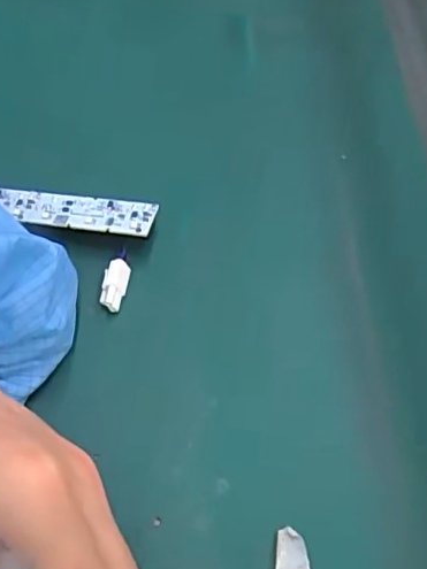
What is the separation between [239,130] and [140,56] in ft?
0.316

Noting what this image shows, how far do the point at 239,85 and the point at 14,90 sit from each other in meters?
0.201

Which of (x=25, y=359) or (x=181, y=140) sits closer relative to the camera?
(x=25, y=359)

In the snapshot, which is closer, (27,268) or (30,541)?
(30,541)

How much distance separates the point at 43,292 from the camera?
10.21 inches

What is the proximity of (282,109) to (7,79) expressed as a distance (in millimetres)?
241

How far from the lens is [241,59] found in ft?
1.653

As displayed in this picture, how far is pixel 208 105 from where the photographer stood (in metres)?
0.532

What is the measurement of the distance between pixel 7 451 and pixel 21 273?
0.087 meters

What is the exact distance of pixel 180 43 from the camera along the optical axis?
0.497 metres

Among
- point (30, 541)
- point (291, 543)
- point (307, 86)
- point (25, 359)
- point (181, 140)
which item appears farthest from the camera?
point (181, 140)

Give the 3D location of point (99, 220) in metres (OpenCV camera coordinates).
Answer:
(-0.058, -0.032, 0.325)

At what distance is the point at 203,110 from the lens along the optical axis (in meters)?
0.538

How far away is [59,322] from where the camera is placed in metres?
0.270

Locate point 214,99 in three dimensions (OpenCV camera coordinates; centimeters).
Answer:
(-0.2, -14.3, 52.8)

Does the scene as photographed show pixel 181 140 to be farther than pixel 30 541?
Yes

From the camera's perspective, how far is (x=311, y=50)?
1.540 ft

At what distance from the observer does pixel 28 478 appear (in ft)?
0.605

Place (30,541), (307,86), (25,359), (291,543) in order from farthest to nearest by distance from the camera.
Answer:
(307,86) → (25,359) → (291,543) → (30,541)

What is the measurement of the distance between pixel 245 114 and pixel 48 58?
174 mm

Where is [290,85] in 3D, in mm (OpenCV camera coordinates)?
(52, -142, 497)

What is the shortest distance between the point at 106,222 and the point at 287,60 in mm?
228

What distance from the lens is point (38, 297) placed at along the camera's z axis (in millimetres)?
258
